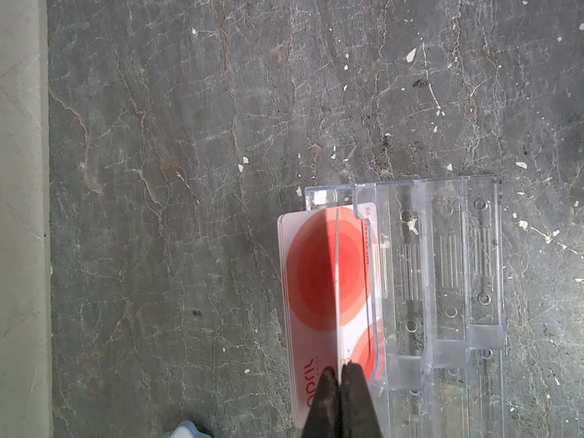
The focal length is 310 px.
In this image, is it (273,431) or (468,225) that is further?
(273,431)

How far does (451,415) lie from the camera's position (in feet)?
0.704

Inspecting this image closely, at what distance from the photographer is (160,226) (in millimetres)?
299

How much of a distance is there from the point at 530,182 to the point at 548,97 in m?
0.052

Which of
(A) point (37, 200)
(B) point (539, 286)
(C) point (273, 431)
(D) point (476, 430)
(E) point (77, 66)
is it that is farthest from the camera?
(A) point (37, 200)

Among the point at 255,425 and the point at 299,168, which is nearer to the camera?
the point at 299,168

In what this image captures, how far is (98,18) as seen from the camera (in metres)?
0.302

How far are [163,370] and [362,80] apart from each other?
0.299 meters

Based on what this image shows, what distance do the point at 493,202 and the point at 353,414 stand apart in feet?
0.577

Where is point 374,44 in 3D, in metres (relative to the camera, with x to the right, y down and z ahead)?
(0.060, -0.117, 0.210)

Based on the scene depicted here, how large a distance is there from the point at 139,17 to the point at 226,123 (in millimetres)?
118

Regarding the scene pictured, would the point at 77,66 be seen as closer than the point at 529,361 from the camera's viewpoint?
No

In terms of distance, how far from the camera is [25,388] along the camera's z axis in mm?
387

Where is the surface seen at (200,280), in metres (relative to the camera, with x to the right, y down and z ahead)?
(-0.076, 0.049, 0.289)

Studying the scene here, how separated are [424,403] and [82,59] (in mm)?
403

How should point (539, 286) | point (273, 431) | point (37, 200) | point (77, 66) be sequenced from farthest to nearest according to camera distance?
1. point (37, 200)
2. point (77, 66)
3. point (273, 431)
4. point (539, 286)

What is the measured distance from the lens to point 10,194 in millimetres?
352

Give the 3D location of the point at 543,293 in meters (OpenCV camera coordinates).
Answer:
(0.169, 0.047, 0.183)

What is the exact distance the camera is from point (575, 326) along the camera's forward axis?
0.580ft

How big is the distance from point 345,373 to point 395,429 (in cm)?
18.9

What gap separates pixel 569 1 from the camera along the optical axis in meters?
0.161

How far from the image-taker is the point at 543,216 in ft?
0.584

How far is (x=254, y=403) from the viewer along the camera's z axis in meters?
0.281
